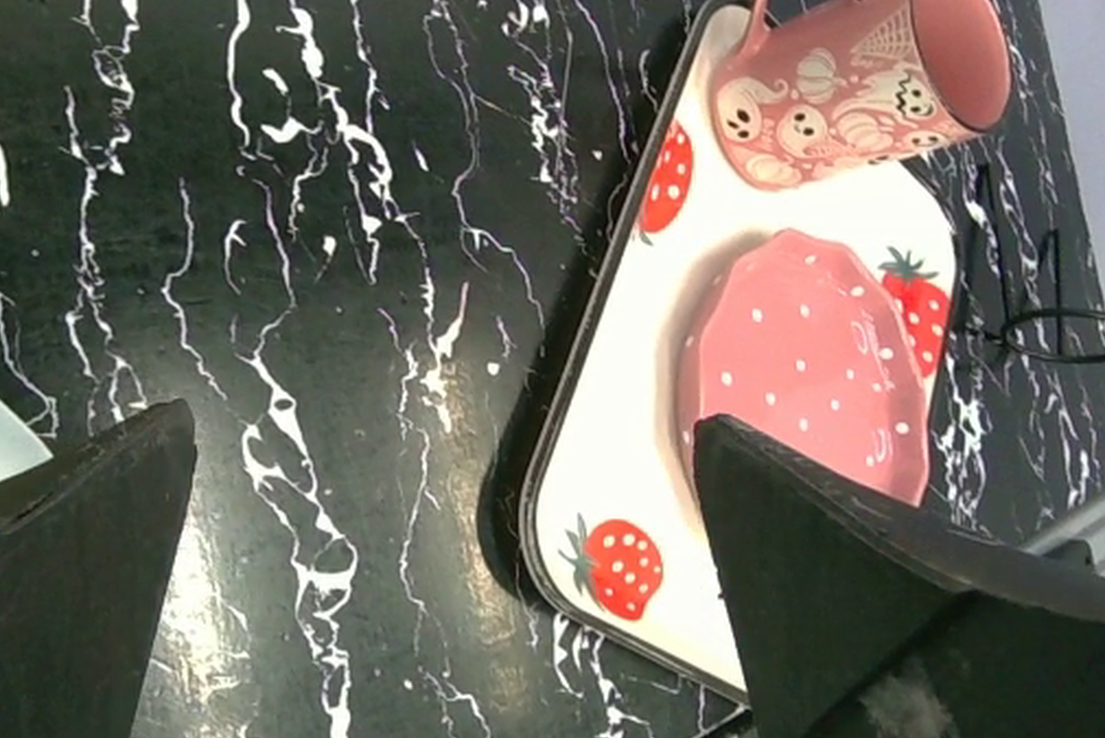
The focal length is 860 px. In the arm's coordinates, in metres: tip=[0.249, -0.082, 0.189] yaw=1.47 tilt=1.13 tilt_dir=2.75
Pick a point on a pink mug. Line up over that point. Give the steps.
Pink mug: pixel (896, 68)
Where the gripper would land: (183, 449)
Gap right in the picture: about 0.268 m
Gap up in the picture: about 0.172 m
Picture right, in the arm's axes = (cos(yaw), sin(yaw)) = (cos(1.47), sin(1.47)) = (0.101, 0.995)
Picture up, in the arm's axes = (-sin(yaw), cos(yaw)) = (-0.995, 0.101)
Move = gap right * picture right + gap up * picture up = 0.268 * (0.101, 0.995) + 0.172 * (-0.995, 0.101) = (-0.144, 0.284) m
New position = tip + move = (0.249, -0.082) + (-0.144, 0.284) = (0.105, 0.202) m
Distance to move = sqrt((-0.144)^2 + 0.284^2) = 0.318 m
Lined up before the move (within 0.02 m)? 0.318 >= 0.02, so no
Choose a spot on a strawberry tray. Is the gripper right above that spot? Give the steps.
Strawberry tray: pixel (618, 555)
Where the gripper would land: (183, 449)
Gap right in the picture: about 0.200 m
Gap up in the picture: about -0.042 m
Picture right, in the arm's axes = (cos(yaw), sin(yaw)) = (cos(1.47), sin(1.47)) = (0.101, 0.995)
Picture up, in the arm's axes = (-sin(yaw), cos(yaw)) = (-0.995, 0.101)
Move = gap right * picture right + gap up * picture up = 0.200 * (0.101, 0.995) + (-0.042) * (-0.995, 0.101) = (0.062, 0.195) m
New position = tip + move = (0.249, -0.082) + (0.062, 0.195) = (0.311, 0.113) m
Distance to move = sqrt(0.062^2 + 0.195^2) = 0.205 m
Lined up (within 0.02 m)? 0.205 >= 0.02, so no
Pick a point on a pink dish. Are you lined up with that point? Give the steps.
Pink dish: pixel (797, 351)
Where the gripper would land: (183, 449)
Gap right in the picture: about 0.324 m
Gap up in the picture: about 0.063 m
Picture right, in the arm's axes = (cos(yaw), sin(yaw)) = (cos(1.47), sin(1.47)) = (0.101, 0.995)
Picture up, in the arm's axes = (-sin(yaw), cos(yaw)) = (-0.995, 0.101)
Move = gap right * picture right + gap up * picture up = 0.324 * (0.101, 0.995) + 0.063 * (-0.995, 0.101) = (-0.030, 0.329) m
New position = tip + move = (0.249, -0.082) + (-0.030, 0.329) = (0.219, 0.247) m
Distance to move = sqrt((-0.030)^2 + 0.329^2) = 0.330 m
Lined up (within 0.02 m)? 0.330 >= 0.02, so no
